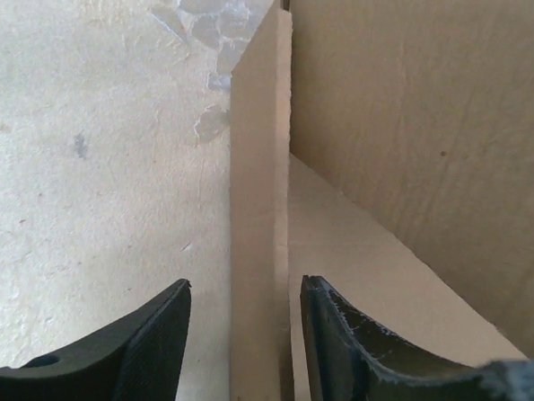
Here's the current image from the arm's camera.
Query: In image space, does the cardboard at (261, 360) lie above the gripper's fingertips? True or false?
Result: false
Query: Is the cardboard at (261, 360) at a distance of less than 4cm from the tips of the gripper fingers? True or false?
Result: true
